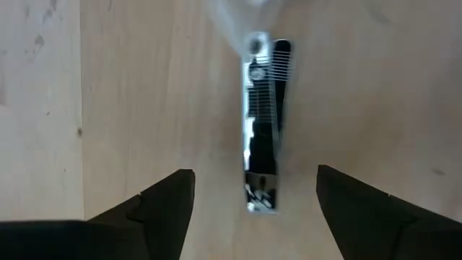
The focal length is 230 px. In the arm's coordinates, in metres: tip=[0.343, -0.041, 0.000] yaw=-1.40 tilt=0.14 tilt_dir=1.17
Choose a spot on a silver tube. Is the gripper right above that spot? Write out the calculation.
Silver tube: at (261, 130)
Where the gripper would land: (255, 163)
Error right in the image ≈ 0.003 m
Error up in the image ≈ 0.018 m
Image right, in the arm's axes = (cos(yaw), sin(yaw)) = (cos(-1.40), sin(-1.40)) = (0.170, -0.985)
Image up, in the arm's axes = (-sin(yaw), cos(yaw)) = (0.985, 0.170)
Move = error right · image right + error up · image up = 0.003 · (0.170, -0.985) + 0.018 · (0.985, 0.170) = (0.018, 0.000) m
Goal = tip + move = (0.343, -0.041) + (0.018, 0.000) = (0.361, -0.041) m
Length of the move = √(0.018² + 0.000²) = 0.018 m
Lined up (within 0.02 m)? 0.018 < 0.02, so yes
